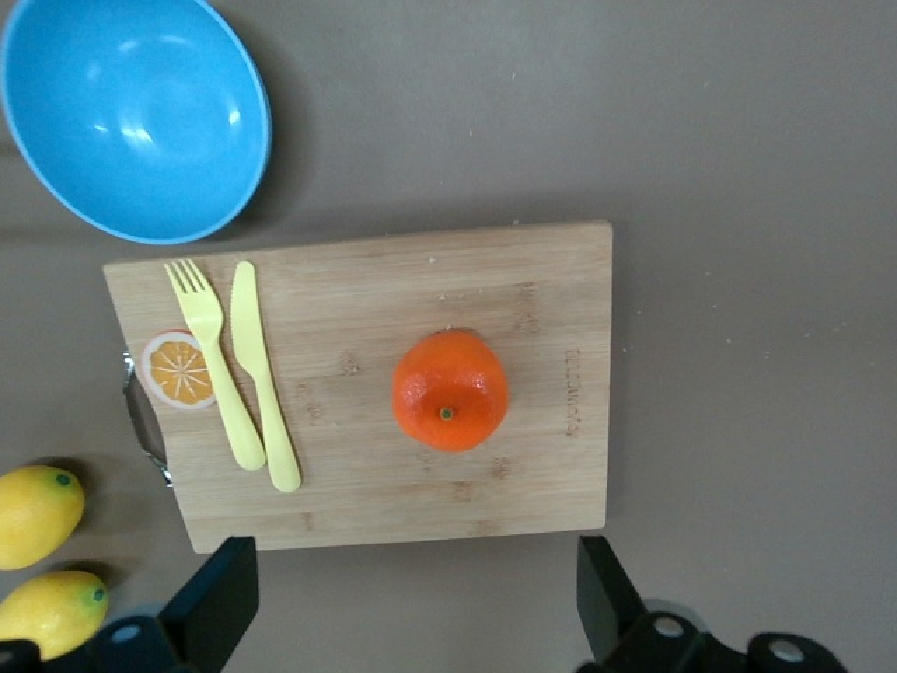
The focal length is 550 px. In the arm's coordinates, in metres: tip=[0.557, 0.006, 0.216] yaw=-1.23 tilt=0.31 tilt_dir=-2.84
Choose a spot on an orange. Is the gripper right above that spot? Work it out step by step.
Orange: pixel (450, 384)
Where the gripper would land: (439, 312)
Offset right in the image ≈ 0.007 m
Offset up in the image ≈ -0.027 m
Image right, in the arm's axes = (cos(yaw), sin(yaw)) = (cos(-1.23), sin(-1.23)) = (0.334, -0.942)
Image up, in the arm's axes = (-sin(yaw), cos(yaw)) = (0.942, 0.334)
Move = offset right · image right + offset up · image up = 0.007 · (0.334, -0.942) + (-0.027) · (0.942, 0.334) = (-0.023, -0.016) m
Target = tip + move = (0.557, 0.006) + (-0.023, -0.016) = (0.534, -0.010) m
Distance to move = √((-0.023)² + (-0.016)²) = 0.028 m
Lined up (within 0.02 m)? 0.028 ≥ 0.02, so no
